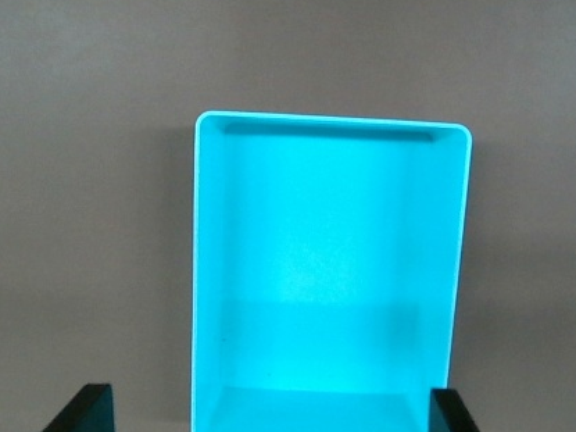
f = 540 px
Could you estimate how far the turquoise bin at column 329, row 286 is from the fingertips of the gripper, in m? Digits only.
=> 0.389
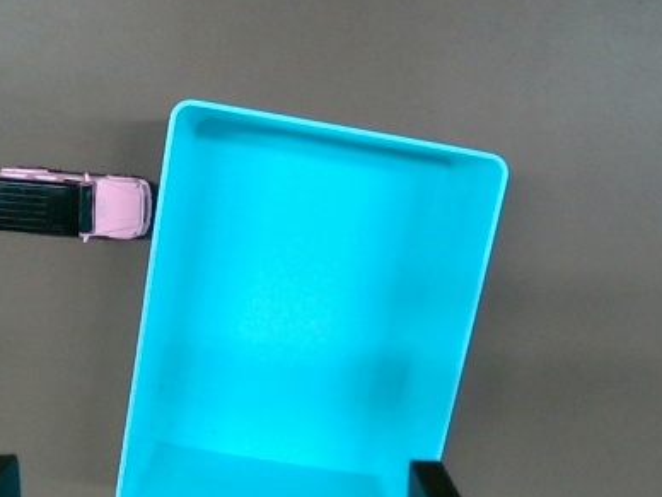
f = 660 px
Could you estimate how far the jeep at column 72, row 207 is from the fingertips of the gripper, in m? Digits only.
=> 0.325
